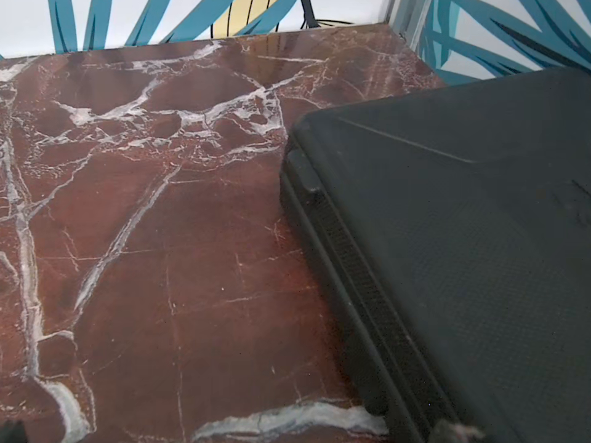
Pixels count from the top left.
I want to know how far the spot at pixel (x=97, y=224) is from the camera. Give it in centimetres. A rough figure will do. Roughly 23 centimetres from the viewpoint.
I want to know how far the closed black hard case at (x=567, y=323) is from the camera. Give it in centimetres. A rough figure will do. Roughly 16 centimetres from the viewpoint.
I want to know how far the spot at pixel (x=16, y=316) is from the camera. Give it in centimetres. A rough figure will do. Roughly 19 centimetres from the viewpoint.
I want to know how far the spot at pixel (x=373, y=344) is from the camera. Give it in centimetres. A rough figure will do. Roughly 18 centimetres from the viewpoint.
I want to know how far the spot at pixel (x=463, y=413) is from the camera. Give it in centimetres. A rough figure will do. Roughly 14 centimetres from the viewpoint.
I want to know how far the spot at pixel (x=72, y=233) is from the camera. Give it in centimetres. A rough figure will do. Roughly 23 centimetres from the viewpoint.
